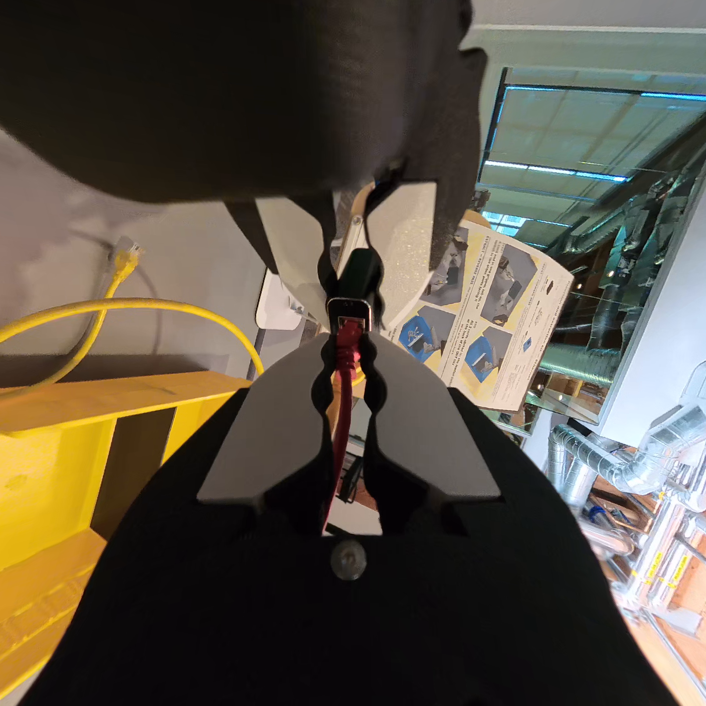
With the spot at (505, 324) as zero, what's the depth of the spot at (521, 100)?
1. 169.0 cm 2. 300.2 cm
2
